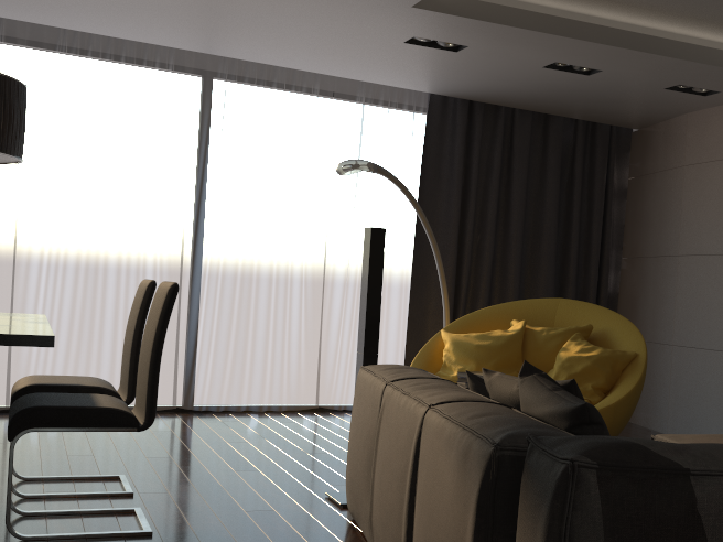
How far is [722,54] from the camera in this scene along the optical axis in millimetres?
5870

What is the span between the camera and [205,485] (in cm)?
470

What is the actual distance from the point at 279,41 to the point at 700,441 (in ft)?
11.9

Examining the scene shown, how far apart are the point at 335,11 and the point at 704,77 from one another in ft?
8.15

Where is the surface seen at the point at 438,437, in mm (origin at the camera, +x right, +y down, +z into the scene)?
(206, 450, 2592)

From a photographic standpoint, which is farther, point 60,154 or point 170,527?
point 60,154

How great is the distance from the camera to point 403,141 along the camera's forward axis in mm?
7865

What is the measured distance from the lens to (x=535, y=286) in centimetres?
802

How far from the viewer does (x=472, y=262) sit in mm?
7831

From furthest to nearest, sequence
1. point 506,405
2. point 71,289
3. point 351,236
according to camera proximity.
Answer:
point 351,236 > point 71,289 > point 506,405

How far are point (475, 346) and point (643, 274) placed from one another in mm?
2478

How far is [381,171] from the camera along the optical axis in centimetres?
616

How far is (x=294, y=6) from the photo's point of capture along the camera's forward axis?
17.7 ft

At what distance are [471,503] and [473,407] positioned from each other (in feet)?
1.64

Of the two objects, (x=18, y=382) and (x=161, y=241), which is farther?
(x=161, y=241)

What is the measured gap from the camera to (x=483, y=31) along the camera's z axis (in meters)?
5.56

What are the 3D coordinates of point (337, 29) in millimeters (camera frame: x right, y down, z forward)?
(-130, -1422, 5804)

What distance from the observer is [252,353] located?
742cm

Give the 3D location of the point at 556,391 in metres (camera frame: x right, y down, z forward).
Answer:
(0.53, 0.33, 2.61)

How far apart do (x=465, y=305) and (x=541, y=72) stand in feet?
7.12

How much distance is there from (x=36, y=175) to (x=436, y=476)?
16.5ft

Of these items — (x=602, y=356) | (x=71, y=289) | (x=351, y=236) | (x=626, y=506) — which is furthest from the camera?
(x=351, y=236)

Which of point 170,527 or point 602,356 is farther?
point 602,356
